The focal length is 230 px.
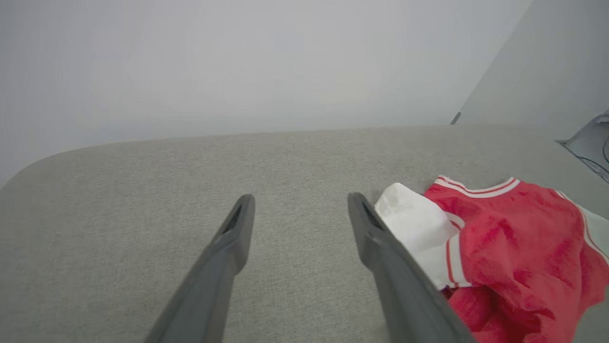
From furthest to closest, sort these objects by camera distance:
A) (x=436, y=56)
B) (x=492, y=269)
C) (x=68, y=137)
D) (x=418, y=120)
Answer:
1. (x=418, y=120)
2. (x=436, y=56)
3. (x=68, y=137)
4. (x=492, y=269)

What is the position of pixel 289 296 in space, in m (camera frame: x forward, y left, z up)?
(0.232, 0.014, -0.128)

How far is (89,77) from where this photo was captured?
1.256 ft

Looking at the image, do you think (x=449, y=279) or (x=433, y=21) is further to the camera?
(x=433, y=21)

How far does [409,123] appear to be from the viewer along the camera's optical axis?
27.27 inches

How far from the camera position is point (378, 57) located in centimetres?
51.0

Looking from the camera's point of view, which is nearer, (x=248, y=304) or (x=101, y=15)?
(x=248, y=304)

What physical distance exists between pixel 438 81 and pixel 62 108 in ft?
2.713

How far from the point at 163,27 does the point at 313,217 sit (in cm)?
37.5

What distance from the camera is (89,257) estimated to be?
241 millimetres

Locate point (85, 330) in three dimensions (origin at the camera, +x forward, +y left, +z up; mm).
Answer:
(197, 194, -146)

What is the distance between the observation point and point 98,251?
0.247 meters

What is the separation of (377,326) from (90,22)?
0.549 metres

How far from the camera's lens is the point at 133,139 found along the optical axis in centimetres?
49.0

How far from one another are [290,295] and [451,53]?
636 millimetres

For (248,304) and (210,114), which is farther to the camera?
(210,114)

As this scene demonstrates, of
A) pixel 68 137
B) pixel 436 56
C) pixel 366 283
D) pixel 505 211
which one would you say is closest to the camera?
pixel 366 283

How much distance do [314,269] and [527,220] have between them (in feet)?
0.961

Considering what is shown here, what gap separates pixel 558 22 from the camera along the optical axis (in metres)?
0.632

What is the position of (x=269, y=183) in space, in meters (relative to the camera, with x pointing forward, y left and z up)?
(0.330, 0.048, -0.024)

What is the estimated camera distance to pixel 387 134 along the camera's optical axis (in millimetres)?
454

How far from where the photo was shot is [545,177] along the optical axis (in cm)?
40.8

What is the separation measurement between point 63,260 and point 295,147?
0.318m
